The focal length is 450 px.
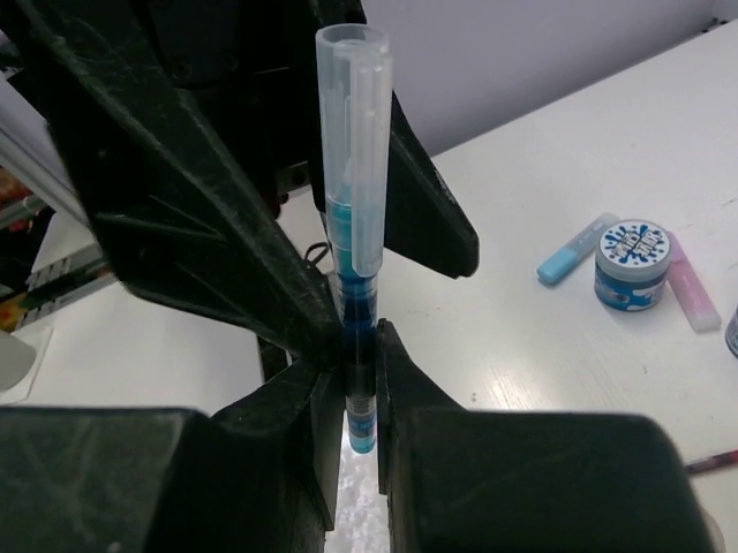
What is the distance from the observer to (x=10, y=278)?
962mm

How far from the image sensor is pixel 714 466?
0.353m

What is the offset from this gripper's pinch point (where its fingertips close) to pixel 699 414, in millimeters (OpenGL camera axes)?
(278, -101, -231)

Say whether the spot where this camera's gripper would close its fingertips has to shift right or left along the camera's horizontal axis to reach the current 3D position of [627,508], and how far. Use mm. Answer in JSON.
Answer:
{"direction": "right", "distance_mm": 22}

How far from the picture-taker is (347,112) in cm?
6.7

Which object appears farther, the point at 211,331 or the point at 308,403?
the point at 211,331

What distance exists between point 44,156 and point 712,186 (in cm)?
86.1

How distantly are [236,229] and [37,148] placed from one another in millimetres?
704

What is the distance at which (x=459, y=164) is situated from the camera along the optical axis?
2.237 ft

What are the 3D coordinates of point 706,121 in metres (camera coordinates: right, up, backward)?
(0.422, 0.196, -0.577)

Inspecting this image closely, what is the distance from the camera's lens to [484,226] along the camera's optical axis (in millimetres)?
589

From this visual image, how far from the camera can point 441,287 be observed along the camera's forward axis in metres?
0.551

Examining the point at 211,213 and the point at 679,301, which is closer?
the point at 211,213

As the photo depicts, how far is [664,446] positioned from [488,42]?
736 mm

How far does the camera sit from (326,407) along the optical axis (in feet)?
0.258

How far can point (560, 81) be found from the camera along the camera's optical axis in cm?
74.2

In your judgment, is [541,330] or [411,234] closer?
[411,234]

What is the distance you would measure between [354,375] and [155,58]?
8.9cm

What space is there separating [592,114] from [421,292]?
37.5 centimetres

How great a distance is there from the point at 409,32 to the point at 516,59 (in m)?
0.183

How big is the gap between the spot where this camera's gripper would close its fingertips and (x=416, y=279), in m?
0.426

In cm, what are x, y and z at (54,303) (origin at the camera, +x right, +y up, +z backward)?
(-58.9, -5.5, -81.3)

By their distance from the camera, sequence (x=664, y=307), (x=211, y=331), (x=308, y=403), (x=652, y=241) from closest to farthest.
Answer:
(x=308, y=403) → (x=652, y=241) → (x=664, y=307) → (x=211, y=331)

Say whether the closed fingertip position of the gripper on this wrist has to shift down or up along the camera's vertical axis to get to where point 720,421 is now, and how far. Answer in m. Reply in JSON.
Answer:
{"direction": "down", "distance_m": 0.104}

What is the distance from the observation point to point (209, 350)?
611mm

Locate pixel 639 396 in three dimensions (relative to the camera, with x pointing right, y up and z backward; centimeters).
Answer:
(23.4, -11.1, -40.4)

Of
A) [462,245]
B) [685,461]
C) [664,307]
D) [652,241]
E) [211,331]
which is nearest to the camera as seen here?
[462,245]
